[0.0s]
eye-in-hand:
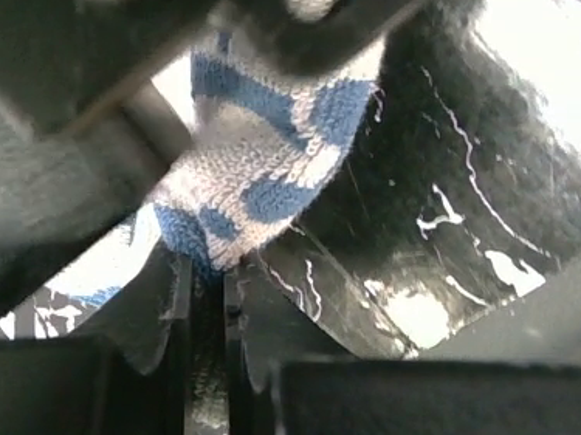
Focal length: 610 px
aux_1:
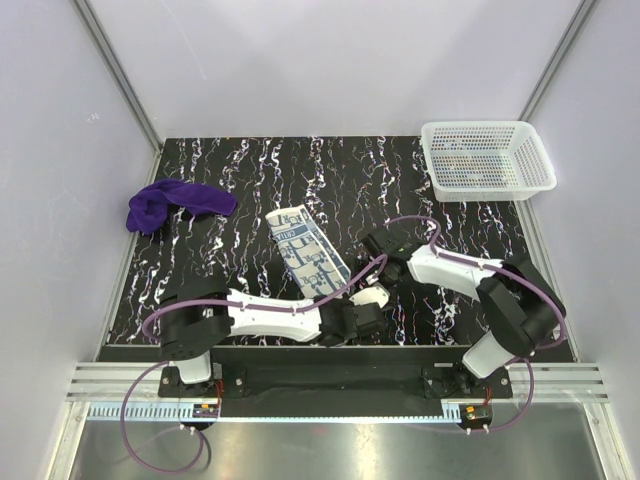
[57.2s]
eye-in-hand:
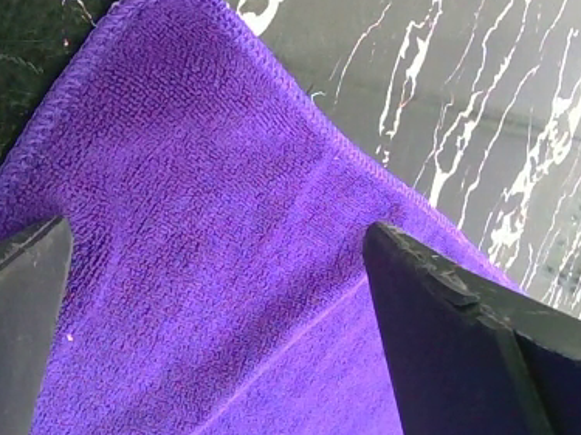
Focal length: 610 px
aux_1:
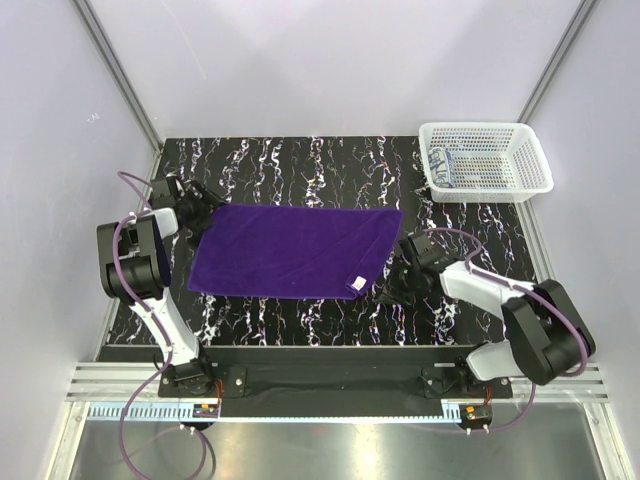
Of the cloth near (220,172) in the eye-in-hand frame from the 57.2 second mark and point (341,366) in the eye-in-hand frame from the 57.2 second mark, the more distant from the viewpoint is point (341,366) in the eye-in-hand frame from the 57.2 second mark.
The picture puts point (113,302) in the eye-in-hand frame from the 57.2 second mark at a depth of 17 centimeters.
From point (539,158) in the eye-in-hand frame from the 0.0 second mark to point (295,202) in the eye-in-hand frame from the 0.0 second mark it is 6 centimeters.
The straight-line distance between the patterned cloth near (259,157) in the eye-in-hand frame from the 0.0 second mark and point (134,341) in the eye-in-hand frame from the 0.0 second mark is 4 centimeters.
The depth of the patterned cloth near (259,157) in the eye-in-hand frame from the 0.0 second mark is 11 centimeters.
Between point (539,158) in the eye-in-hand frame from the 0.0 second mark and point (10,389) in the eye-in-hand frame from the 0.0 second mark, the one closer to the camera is point (10,389) in the eye-in-hand frame from the 0.0 second mark.
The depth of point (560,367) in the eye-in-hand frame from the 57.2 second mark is 7 centimeters.
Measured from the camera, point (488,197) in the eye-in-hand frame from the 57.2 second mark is 34 centimeters away.
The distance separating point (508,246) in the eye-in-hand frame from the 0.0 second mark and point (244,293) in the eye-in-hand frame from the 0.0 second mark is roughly 8 centimeters.
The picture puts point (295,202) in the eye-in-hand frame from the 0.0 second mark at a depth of 11 centimeters.
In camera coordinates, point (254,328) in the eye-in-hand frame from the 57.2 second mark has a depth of 22 centimeters.
